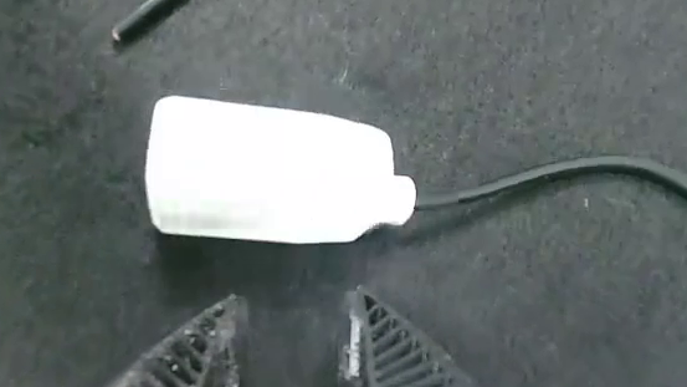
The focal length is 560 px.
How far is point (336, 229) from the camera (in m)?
0.12
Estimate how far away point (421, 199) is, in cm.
14.2
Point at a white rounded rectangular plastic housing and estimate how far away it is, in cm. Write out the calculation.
Location: (267, 173)
Edges: (145, 161), (415, 193)
Size in the image = √((415 − 145)² + (193 − 161)²) = 272 px
True size ≈ 5.7 cm
Distance = focal length × true size ÷ size in the image = 560 × 5.7 ÷ 272 = 11.7 cm
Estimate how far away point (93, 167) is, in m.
0.13
